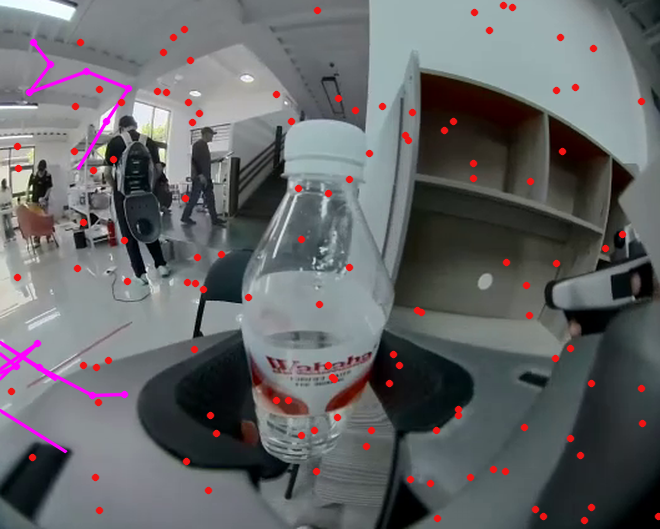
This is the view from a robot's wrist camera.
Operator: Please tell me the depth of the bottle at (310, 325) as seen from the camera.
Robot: about 2.2 inches
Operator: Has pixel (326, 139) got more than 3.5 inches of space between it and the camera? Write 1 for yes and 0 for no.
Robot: 0
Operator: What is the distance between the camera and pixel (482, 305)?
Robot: about 19.1 inches
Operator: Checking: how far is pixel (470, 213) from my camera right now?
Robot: about 15.6 inches
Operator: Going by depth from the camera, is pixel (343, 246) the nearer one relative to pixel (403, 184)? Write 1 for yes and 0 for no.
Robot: 1
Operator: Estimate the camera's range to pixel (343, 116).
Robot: about 129.7 inches
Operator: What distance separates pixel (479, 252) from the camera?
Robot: about 17.1 inches
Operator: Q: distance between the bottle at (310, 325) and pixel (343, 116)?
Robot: about 178.1 inches
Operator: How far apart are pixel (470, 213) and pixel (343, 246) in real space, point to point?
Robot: about 19.4 inches
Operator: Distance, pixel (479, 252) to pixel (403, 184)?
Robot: about 12.3 inches
